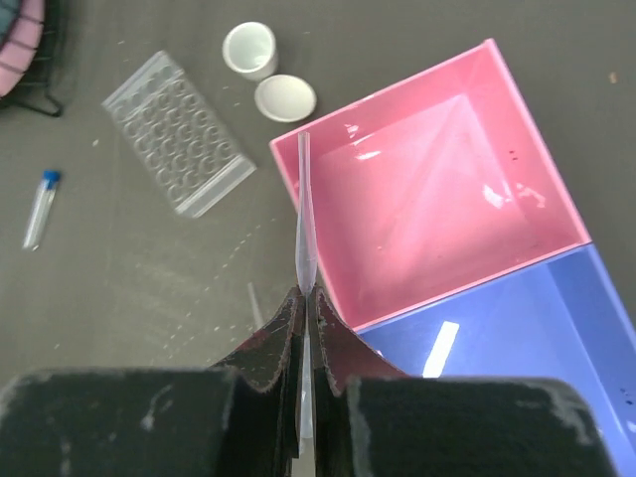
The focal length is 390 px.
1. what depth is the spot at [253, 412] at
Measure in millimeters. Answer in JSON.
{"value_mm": 41}
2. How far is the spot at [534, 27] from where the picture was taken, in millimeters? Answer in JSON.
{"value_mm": 324}
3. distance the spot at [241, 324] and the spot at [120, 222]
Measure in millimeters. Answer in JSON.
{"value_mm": 161}
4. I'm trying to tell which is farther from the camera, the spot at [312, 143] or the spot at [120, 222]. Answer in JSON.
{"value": "spot at [120, 222]"}
